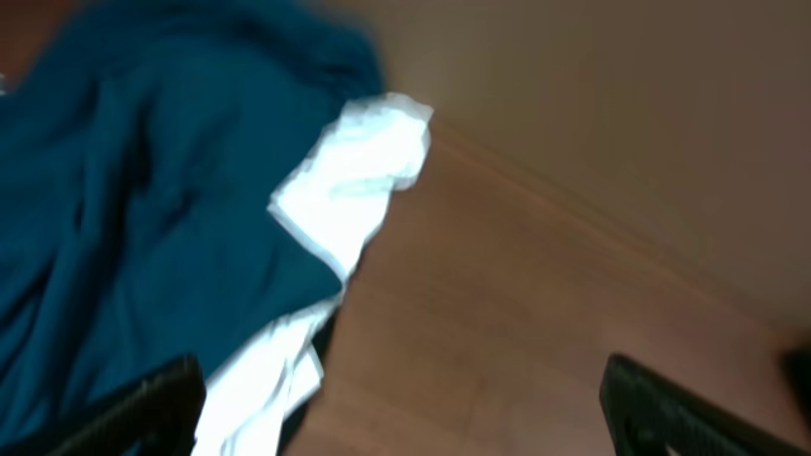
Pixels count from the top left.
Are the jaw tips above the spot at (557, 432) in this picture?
Yes.

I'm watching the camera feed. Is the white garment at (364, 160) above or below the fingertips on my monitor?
Above.

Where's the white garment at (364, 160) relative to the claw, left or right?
Left.

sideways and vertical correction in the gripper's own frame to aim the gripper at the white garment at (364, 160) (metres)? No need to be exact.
Left by 0.04 m / down by 0.05 m.

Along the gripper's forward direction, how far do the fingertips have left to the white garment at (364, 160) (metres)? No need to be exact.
0.36 m.

